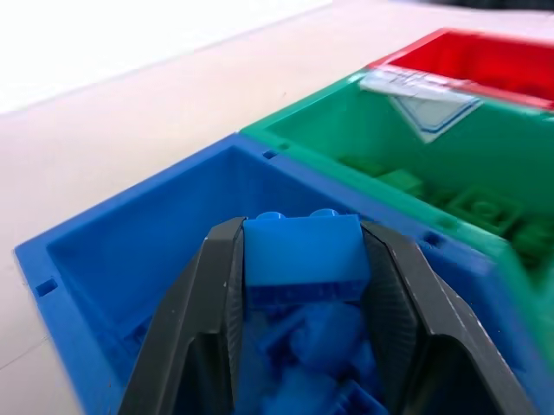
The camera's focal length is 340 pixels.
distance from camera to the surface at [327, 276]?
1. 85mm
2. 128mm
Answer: 1. 85mm
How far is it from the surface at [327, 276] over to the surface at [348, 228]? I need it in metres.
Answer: 0.014m
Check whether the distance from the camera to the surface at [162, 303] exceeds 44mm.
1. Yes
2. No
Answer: 1. Yes
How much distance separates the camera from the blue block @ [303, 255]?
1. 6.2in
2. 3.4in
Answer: 2. 3.4in
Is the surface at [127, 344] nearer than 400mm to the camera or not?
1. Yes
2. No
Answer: 1. Yes
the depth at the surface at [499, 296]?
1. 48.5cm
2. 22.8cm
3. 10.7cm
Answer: 3. 10.7cm
